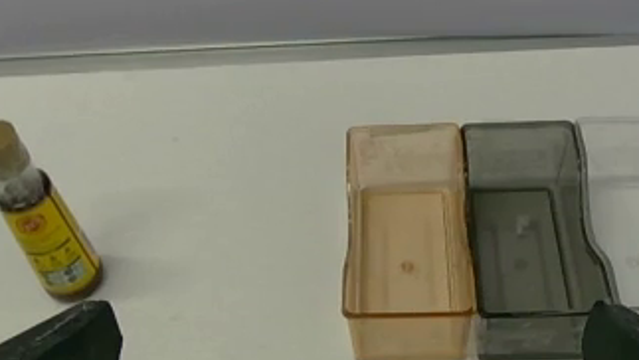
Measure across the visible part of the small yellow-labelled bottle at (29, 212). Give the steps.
True size ≈ 3.5 cm
Opposite edges: (9, 225), (58, 196)
Size in the image = √((58 - 9)² + (225 - 196)²) = 57 px
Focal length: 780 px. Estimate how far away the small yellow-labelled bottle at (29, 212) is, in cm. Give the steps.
Distance from the camera = focal length · true size / size in the image = 780 · 3.5 / 57 = 47.9 cm
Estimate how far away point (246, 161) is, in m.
0.634
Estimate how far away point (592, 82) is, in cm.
66.5
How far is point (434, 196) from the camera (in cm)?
59.6
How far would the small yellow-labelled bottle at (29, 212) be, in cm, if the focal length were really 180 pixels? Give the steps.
Distance from the camera = focal length · true size / size in the image = 180 · 3.5 / 57 = 11.1 cm
